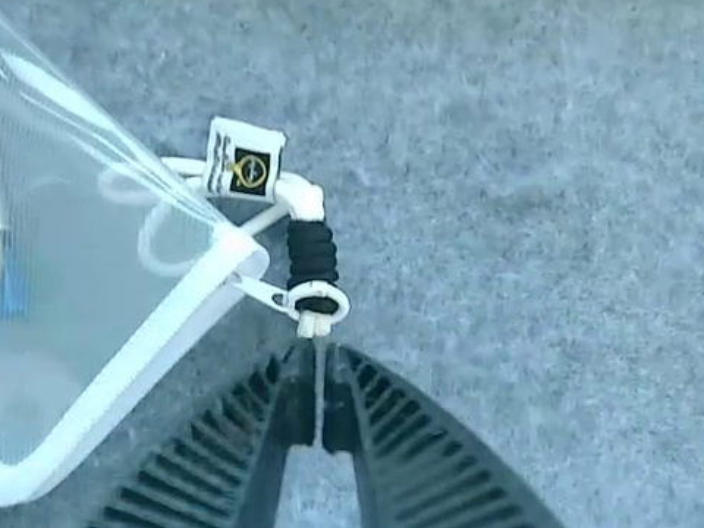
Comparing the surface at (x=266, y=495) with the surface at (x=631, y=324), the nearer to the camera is the surface at (x=266, y=495).
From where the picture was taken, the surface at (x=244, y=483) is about nine centimetres away.
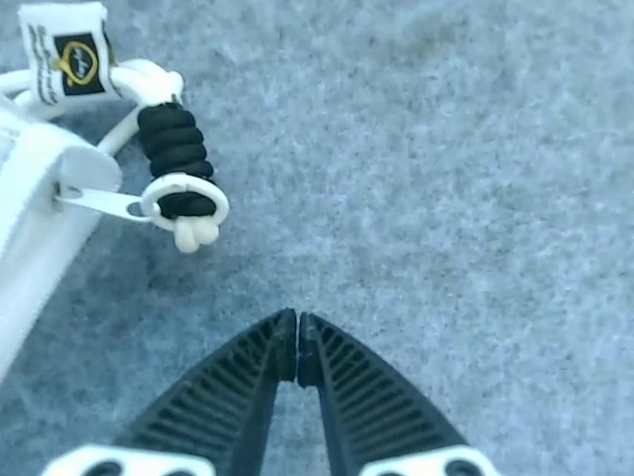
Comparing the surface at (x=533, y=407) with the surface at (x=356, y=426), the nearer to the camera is the surface at (x=356, y=426).
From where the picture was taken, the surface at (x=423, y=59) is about fourteen centimetres away.
